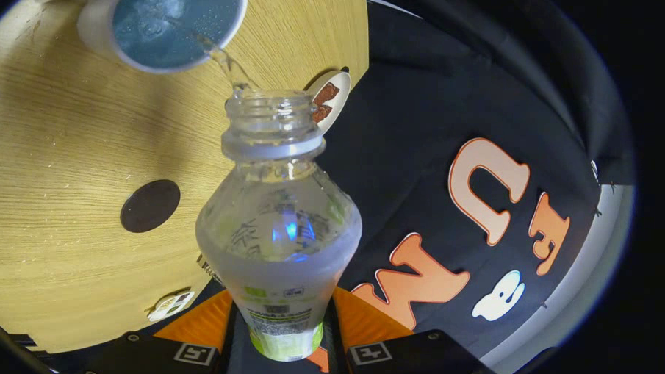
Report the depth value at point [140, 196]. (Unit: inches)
~9.6 inches
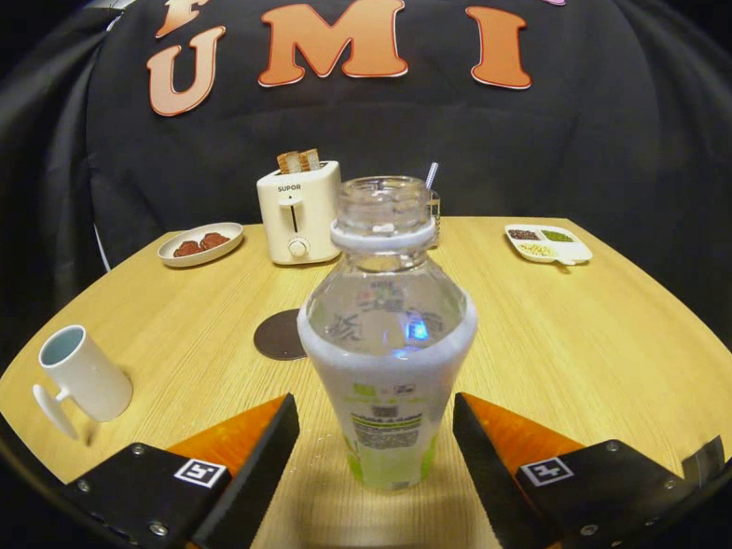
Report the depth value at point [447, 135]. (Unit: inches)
~23.6 inches
